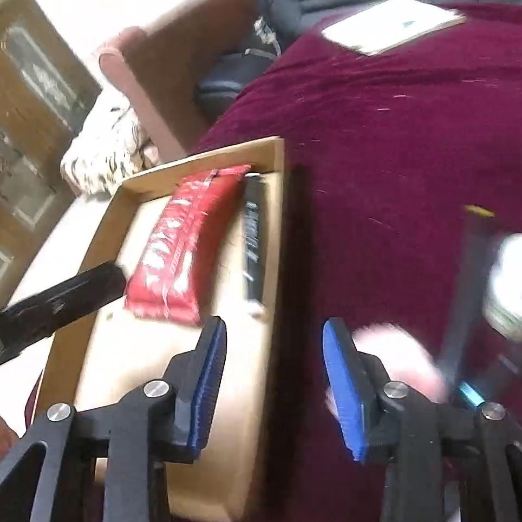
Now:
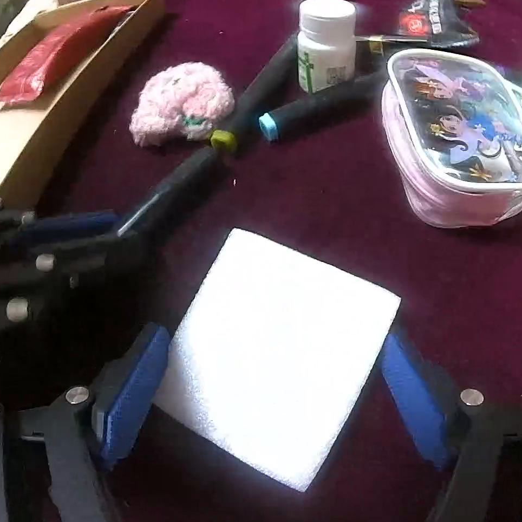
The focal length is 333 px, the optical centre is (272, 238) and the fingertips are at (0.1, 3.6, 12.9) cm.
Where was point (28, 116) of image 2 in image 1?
[184, 331]
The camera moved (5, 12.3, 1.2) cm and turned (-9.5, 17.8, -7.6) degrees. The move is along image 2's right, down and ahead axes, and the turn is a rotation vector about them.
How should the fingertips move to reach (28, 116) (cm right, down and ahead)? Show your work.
In image 1: (184, 331)
Lens distortion: too large to triangulate
Estimated depth ≈ 20.9 cm
Right of the camera ≈ -20.4 cm
Down from the camera ≈ -10.3 cm
From the fingertips = (right, down, depth) − fingertips = (-20.4, -10.3, 20.9) − (0.1, 3.6, 12.9) = (-20.5, -13.9, 8.0) cm
Between the fingers? no
